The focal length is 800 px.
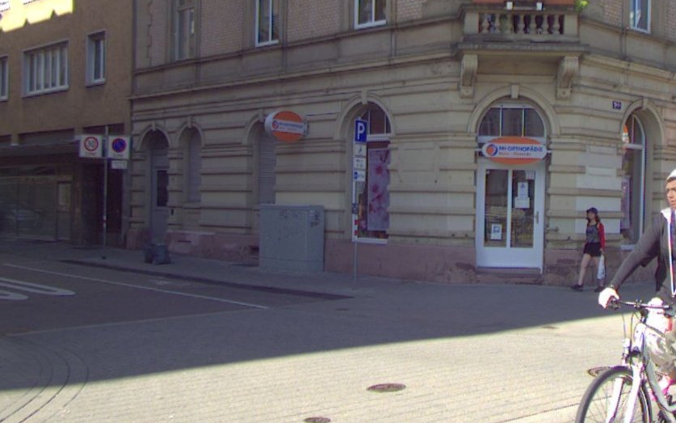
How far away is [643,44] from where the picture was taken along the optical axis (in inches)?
676

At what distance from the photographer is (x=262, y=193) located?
815 inches

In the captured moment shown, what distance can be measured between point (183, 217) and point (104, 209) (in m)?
4.87

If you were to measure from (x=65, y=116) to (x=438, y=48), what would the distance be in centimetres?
1557

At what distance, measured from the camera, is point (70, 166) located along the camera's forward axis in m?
26.8

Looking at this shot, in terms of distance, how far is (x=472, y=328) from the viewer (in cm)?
1067

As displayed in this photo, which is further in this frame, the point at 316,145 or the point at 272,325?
the point at 316,145

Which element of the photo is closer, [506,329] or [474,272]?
[506,329]

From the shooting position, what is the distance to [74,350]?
8862 millimetres

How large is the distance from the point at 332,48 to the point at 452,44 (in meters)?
3.45

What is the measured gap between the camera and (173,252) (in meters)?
22.5

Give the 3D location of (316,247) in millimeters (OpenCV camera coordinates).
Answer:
(-487, 789, 18183)

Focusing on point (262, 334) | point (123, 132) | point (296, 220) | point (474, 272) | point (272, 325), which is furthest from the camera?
point (123, 132)

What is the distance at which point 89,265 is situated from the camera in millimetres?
20577

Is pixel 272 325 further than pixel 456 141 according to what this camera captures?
No

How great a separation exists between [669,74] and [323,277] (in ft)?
29.1

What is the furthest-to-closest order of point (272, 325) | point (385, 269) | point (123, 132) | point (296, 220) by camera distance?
point (123, 132) → point (296, 220) → point (385, 269) → point (272, 325)

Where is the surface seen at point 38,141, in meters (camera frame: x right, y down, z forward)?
(-9.19, -2.05, 25.15)

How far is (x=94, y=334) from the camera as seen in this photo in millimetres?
9985

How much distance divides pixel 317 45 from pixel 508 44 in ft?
17.7

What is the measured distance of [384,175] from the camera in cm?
1802

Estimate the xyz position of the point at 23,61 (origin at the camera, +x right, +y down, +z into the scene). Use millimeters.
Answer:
(-11261, -5144, 29325)

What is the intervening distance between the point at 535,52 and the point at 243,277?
7599 mm
